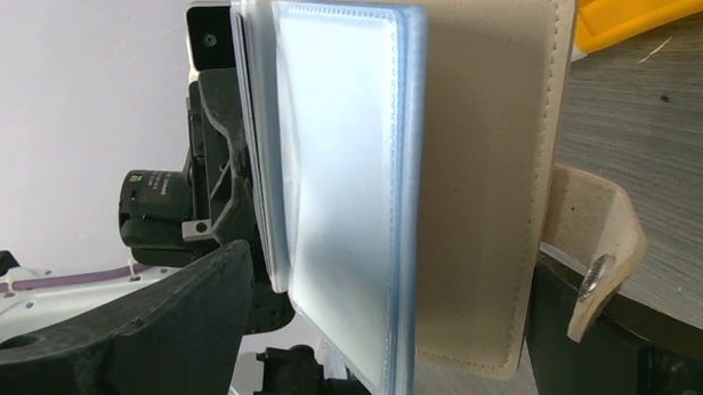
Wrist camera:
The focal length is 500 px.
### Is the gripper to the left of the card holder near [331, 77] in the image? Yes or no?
no

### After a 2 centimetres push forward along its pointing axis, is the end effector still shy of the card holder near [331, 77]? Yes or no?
no

